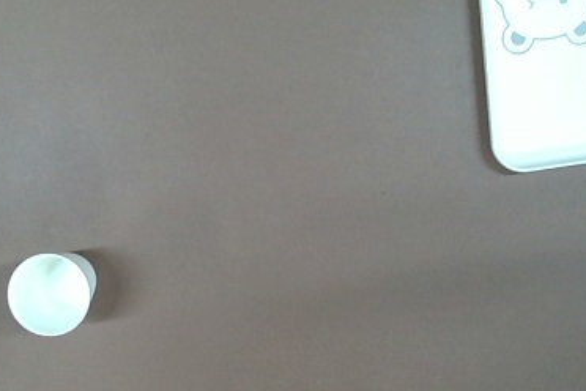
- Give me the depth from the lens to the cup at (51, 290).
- Approx. 57.0 cm
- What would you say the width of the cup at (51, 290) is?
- Approx. 7.5 cm
